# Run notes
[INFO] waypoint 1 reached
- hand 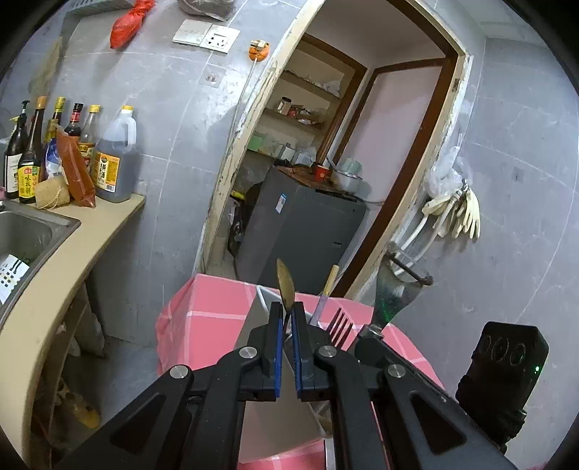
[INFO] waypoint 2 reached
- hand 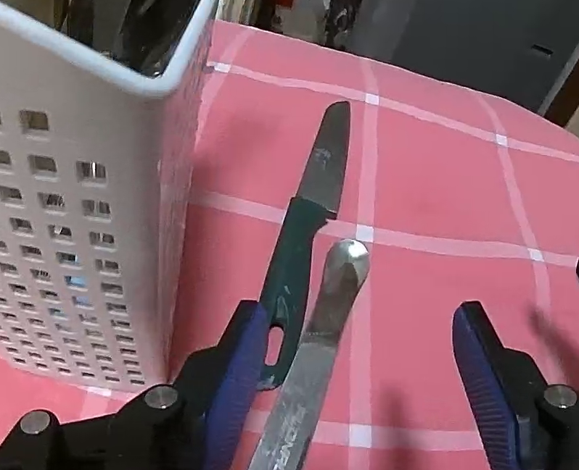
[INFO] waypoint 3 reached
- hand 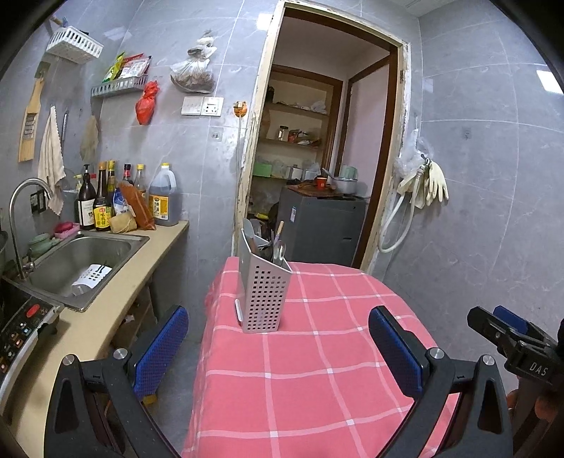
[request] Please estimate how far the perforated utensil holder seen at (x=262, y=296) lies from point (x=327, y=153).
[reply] 199.7 centimeters.
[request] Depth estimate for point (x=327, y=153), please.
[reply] 200.1 centimeters.
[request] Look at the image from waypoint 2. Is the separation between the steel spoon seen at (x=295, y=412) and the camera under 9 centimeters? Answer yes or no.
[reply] No.
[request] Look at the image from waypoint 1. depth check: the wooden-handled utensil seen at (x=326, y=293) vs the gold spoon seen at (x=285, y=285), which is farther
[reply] The wooden-handled utensil.
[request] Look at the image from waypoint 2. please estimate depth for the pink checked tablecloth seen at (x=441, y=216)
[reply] 24.1 centimeters.
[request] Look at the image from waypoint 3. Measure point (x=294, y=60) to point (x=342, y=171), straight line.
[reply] 130.4 centimeters.
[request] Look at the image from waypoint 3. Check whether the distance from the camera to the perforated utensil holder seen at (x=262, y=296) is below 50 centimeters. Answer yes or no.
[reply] Yes.
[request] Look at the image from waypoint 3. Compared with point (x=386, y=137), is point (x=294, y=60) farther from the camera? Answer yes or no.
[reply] Yes.
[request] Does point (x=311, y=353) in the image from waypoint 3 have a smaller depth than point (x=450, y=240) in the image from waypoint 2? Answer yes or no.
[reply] No.
